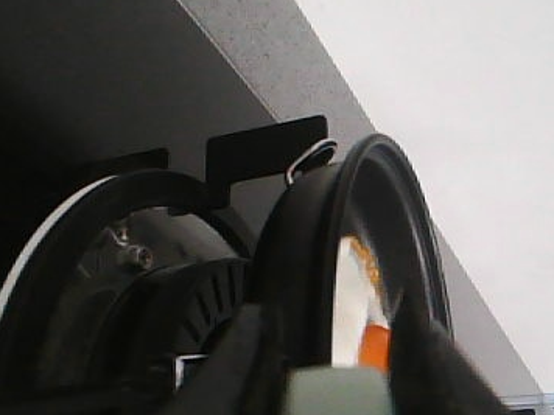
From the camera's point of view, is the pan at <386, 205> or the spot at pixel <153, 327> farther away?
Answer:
pan at <386, 205>
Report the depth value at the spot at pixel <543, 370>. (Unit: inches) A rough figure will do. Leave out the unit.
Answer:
44
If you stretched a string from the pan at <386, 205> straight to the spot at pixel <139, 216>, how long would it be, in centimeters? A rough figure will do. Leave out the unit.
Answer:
9
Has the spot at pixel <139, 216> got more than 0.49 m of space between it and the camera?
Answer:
no
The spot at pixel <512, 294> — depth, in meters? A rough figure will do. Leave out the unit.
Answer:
0.86
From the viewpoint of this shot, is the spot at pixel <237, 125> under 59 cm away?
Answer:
yes
